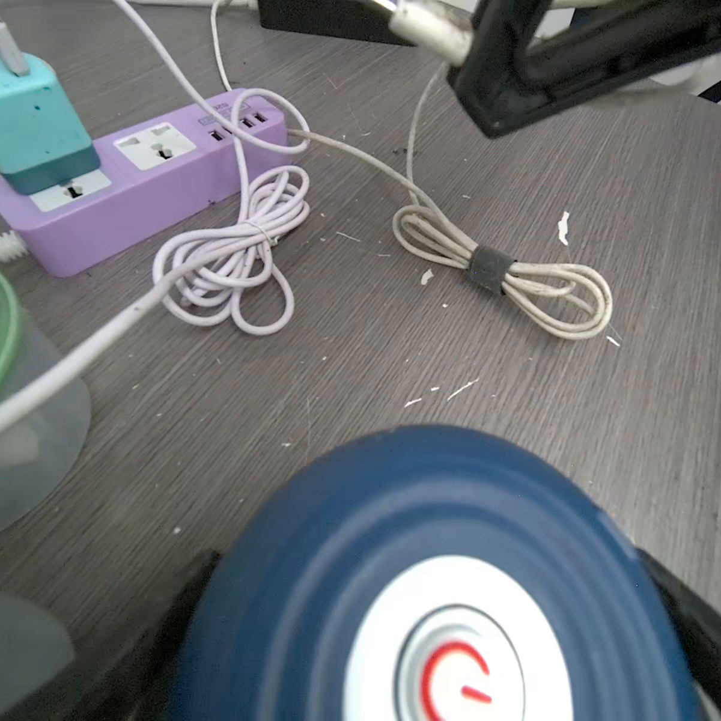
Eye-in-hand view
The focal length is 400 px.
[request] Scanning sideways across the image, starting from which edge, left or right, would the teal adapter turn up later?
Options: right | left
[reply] right
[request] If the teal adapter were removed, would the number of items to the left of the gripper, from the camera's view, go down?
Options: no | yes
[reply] yes
